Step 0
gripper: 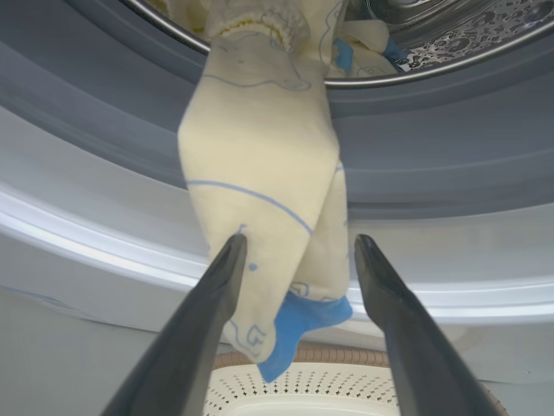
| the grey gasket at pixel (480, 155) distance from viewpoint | 9.7 cm. |
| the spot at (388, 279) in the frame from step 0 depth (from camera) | 8.0 cm. |
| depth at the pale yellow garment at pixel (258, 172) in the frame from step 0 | 10.9 cm. |
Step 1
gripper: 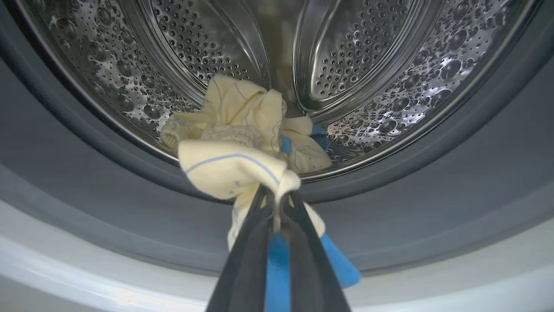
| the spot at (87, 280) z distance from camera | 17.6 cm. |
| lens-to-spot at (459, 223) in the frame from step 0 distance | 13.1 cm. |
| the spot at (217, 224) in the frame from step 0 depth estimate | 11.1 cm. |
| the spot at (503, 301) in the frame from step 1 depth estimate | 13.6 cm. |
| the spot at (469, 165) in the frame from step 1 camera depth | 11.4 cm. |
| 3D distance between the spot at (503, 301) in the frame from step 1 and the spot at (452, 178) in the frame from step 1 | 10.9 cm. |
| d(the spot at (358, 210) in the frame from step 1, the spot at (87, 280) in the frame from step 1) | 23.6 cm. |
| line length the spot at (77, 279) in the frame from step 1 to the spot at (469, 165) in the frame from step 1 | 30.3 cm. |
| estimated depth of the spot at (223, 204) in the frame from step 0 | 11.1 cm. |
